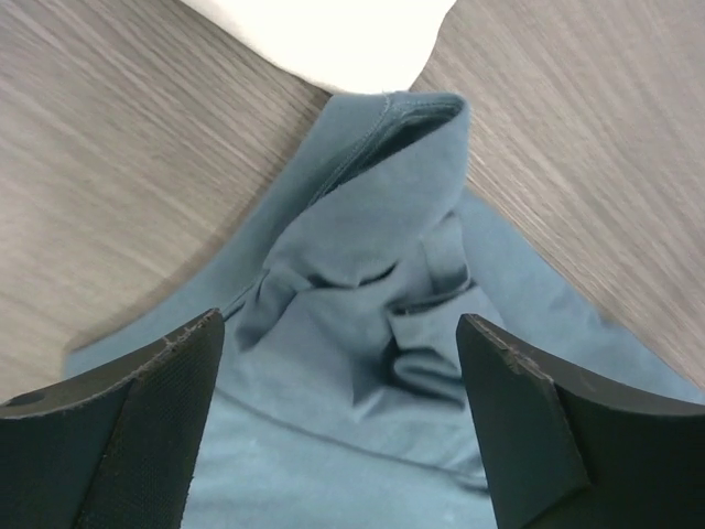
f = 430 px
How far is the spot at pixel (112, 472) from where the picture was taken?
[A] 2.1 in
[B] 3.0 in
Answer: B
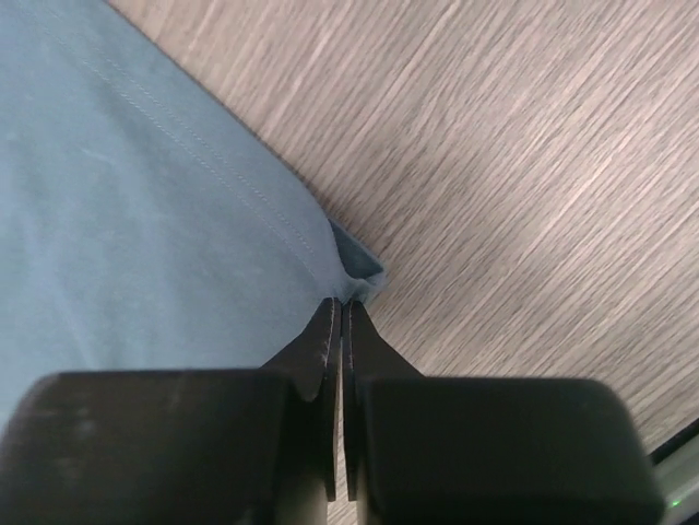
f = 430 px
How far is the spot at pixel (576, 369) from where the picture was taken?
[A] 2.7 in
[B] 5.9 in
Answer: B
